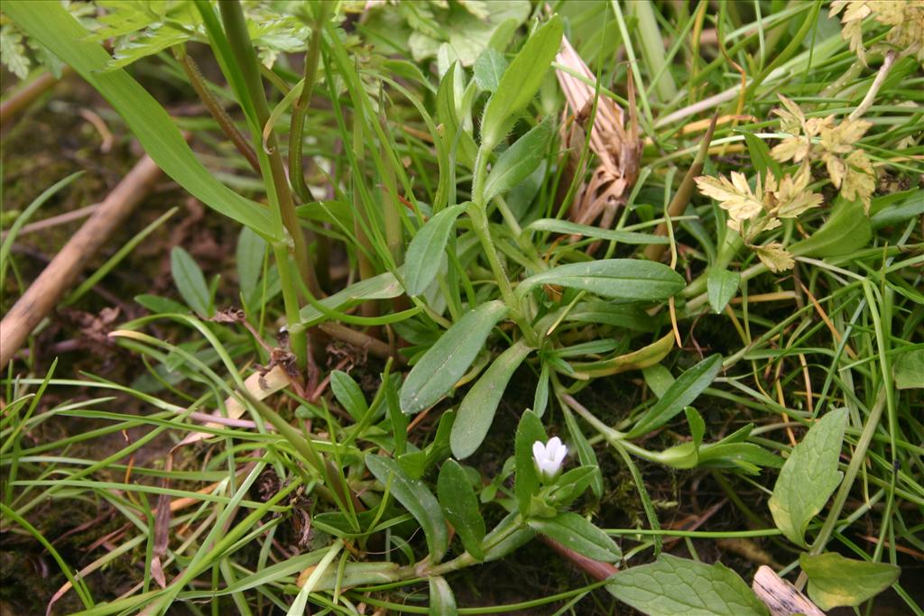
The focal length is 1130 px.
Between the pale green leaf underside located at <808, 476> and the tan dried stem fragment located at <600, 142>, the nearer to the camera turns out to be the pale green leaf underside.
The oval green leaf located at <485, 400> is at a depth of 7.9 inches.
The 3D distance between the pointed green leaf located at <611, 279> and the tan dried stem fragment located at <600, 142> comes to 1.7 inches.
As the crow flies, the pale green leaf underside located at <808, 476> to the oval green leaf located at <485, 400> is 2.3 inches.
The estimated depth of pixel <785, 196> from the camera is 7.7 inches.
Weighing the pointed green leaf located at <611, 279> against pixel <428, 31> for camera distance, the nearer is the pointed green leaf located at <611, 279>.
